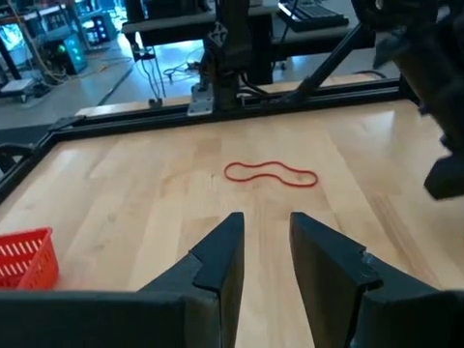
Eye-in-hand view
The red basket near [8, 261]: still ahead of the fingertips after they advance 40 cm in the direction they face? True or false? false
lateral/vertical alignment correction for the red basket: left: 26.5 cm; down: 14.8 cm
